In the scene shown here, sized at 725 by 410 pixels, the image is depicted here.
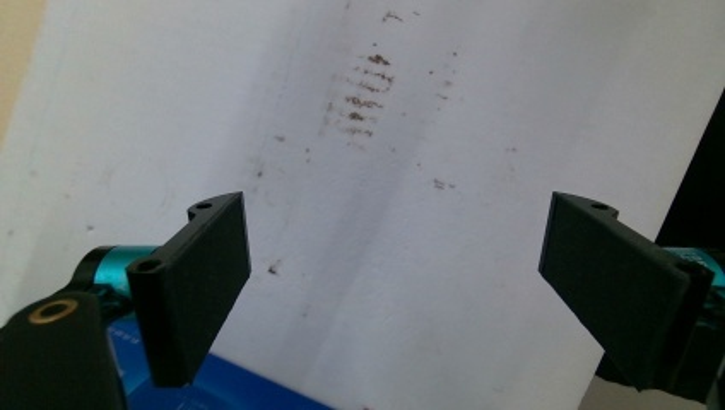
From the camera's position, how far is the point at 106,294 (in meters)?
0.073

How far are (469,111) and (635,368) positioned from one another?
227mm

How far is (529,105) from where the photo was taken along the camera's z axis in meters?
0.270

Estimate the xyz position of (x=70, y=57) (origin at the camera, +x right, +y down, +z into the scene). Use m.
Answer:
(-0.233, -0.118, 0.294)

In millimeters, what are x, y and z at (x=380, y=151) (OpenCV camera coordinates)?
(13, -41, 281)

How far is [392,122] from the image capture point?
0.914ft

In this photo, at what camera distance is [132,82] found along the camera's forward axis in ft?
0.957

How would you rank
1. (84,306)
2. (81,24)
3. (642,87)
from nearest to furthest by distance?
(84,306) → (642,87) → (81,24)

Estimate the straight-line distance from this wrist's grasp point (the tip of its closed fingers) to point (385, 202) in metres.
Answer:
0.170

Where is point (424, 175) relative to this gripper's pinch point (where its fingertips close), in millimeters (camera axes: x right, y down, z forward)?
(37, -30, 166)

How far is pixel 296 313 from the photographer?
0.293 m

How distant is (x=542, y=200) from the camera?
0.897 feet

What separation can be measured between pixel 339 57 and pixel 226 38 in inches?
3.50

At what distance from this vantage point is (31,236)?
30.7 cm

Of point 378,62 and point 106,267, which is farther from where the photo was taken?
point 378,62

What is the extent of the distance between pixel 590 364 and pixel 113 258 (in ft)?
1.052

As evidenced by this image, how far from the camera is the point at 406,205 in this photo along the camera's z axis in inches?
11.09

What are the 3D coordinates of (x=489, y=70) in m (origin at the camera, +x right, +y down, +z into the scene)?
(0.093, -0.098, 0.270)

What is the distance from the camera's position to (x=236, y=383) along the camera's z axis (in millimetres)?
293

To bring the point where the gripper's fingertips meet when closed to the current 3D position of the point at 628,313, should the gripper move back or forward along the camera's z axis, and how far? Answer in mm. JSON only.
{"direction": "back", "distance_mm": 39}

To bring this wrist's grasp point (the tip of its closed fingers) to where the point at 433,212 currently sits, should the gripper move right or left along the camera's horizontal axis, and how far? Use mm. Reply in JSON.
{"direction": "right", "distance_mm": 44}

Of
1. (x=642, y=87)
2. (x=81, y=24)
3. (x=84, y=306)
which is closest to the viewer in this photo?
(x=84, y=306)

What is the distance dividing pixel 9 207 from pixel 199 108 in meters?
0.185

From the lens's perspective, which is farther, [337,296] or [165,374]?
[337,296]

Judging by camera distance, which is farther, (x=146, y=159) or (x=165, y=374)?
(x=146, y=159)

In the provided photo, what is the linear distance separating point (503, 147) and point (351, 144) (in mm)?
113

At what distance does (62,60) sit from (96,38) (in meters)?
0.034
